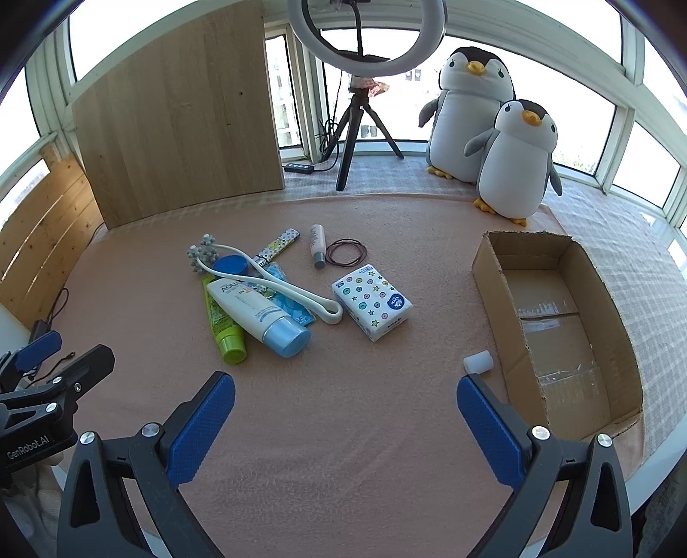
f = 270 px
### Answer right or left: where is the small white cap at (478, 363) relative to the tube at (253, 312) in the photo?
Right

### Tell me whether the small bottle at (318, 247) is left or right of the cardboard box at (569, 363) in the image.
Left

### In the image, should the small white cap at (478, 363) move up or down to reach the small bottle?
Up

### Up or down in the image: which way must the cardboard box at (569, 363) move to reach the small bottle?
Up

